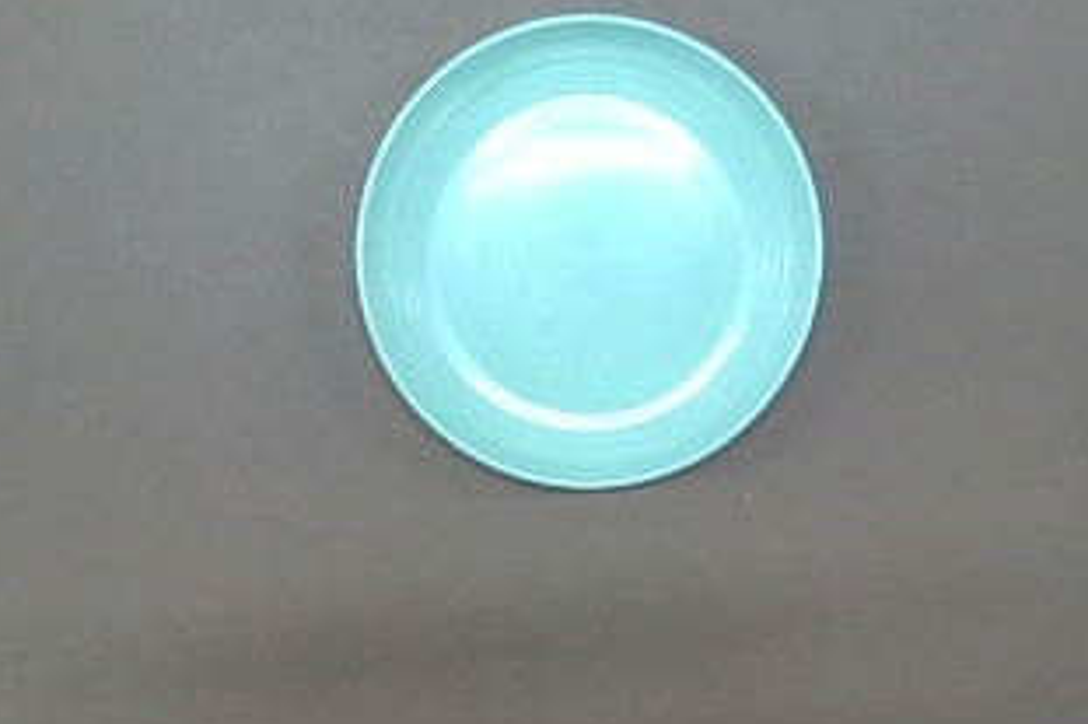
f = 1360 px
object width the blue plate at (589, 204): 19.6 centimeters
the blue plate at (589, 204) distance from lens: 59.0 centimeters
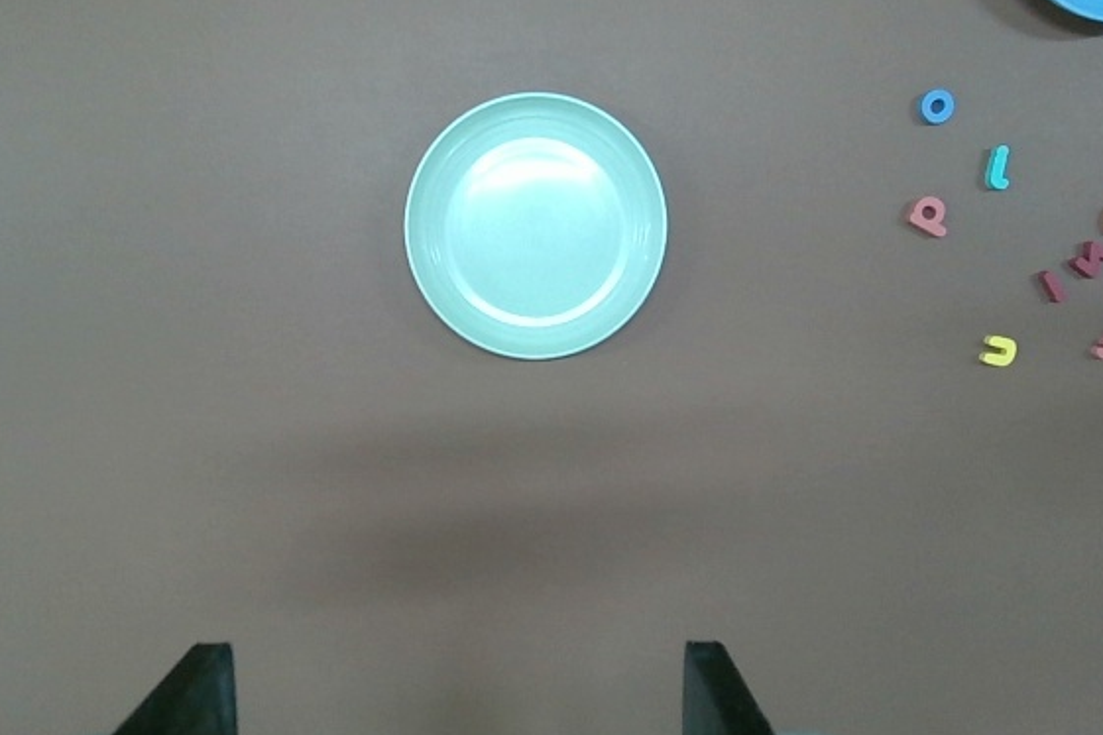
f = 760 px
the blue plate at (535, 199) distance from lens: 59.0 centimeters
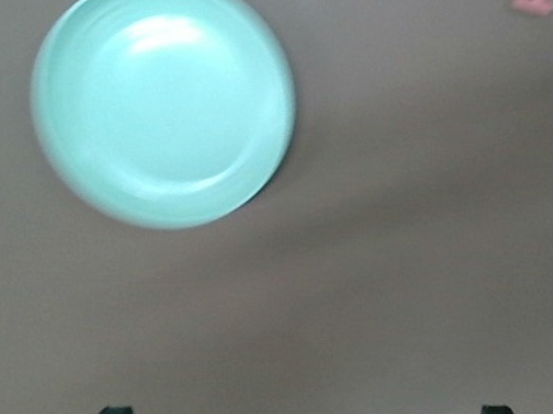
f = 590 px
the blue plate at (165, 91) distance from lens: 47.9 centimeters
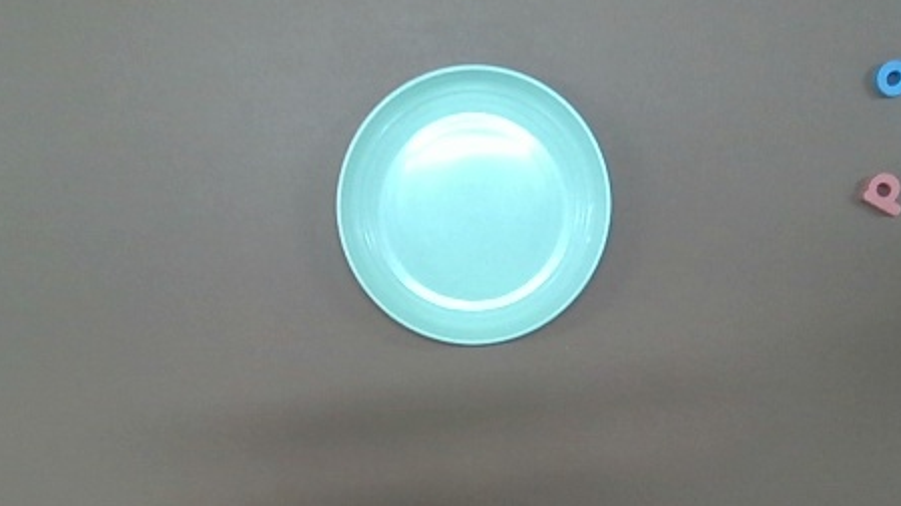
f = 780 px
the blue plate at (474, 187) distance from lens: 57.8 centimeters
